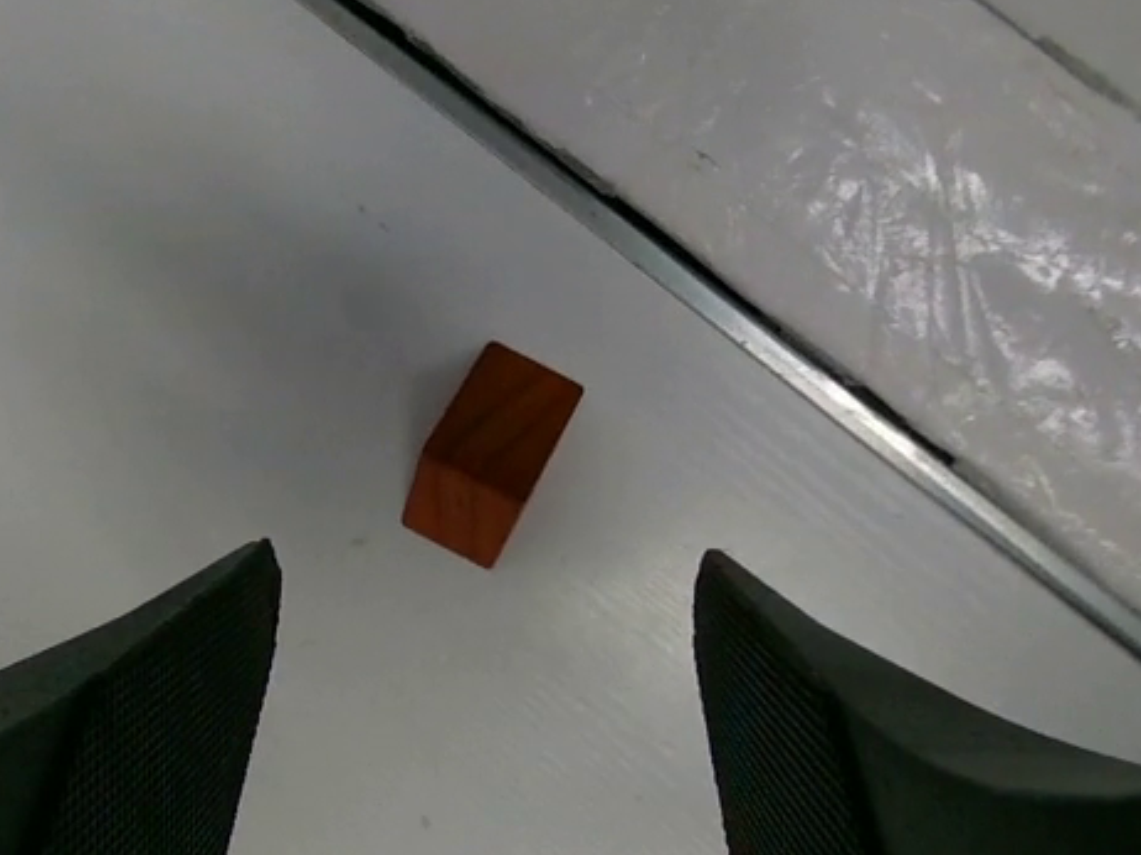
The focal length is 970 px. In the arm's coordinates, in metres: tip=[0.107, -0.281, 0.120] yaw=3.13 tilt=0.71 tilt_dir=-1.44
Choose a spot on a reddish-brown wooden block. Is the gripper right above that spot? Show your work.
Reddish-brown wooden block: pixel (500, 431)
Spot straight below the gripper: (549, 453)
Offset right in the picture ≈ -0.012 m
Offset up in the picture ≈ 0.006 m
Picture right, in the arm's axes = (cos(yaw), sin(yaw)) = (cos(3.13), sin(3.13)) = (-1.000, 0.012)
Picture up, in the arm's axes = (-sin(yaw), cos(yaw)) = (-0.012, -1.000)
Move = offset right * picture right + offset up * picture up = -0.012 * (-1.000, 0.012) + 0.006 * (-0.012, -1.000) = (0.012, -0.006) m
New position = tip + move = (0.107, -0.281) + (0.012, -0.006) = (0.119, -0.287) m
Distance to move = sqrt(0.012^2 + (-0.006)^2) = 0.013 m
Lined up (within 0.02 m)? 0.013 < 0.02, so yes
